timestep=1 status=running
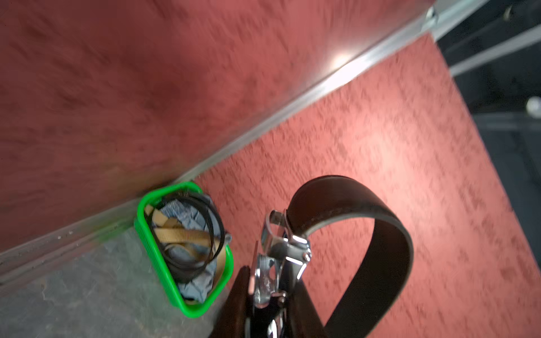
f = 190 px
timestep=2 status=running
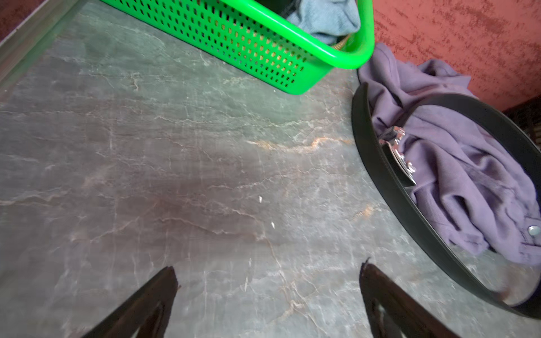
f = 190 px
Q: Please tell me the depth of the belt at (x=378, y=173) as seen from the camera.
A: 0.270 m
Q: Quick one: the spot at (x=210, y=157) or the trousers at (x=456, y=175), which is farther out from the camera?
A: the trousers at (x=456, y=175)
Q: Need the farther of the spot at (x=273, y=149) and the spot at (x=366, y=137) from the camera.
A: the spot at (x=366, y=137)
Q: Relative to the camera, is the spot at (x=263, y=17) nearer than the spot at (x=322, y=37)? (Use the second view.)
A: yes
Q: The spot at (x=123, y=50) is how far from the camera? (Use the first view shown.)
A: 0.124 m
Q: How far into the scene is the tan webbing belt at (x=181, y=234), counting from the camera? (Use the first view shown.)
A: 0.609 m
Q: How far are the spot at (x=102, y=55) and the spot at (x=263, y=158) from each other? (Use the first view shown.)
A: 0.549 m
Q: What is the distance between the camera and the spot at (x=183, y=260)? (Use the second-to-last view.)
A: 0.594 m
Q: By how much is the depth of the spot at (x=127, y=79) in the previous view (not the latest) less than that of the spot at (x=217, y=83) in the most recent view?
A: 0.093 m
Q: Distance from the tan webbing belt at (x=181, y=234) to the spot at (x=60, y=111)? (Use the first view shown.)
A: 0.538 m
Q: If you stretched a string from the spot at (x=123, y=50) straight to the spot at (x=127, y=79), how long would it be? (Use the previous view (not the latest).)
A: 0.030 m
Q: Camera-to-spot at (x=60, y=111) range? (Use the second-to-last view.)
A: 0.143 m
